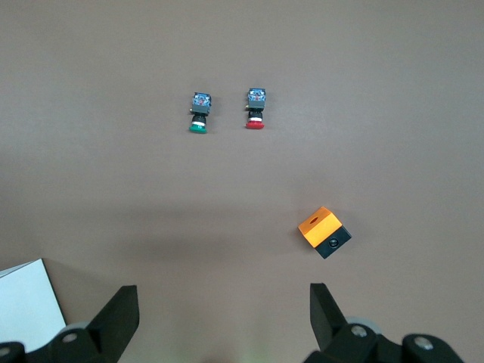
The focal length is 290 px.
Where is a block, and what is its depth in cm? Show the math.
Position in the image: (323, 230)
Endpoints: (311, 216), (337, 248)
Span in the image = √((337 − 311)² + (248 − 216)²) = 41 px
True span ≈ 8.4 cm
Distance from the camera = focal length × true span ÷ span in the image = 290 × 8.4 ÷ 41 = 59.4 cm
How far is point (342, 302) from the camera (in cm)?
66.1
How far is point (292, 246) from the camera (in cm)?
65.2
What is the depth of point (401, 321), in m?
0.662
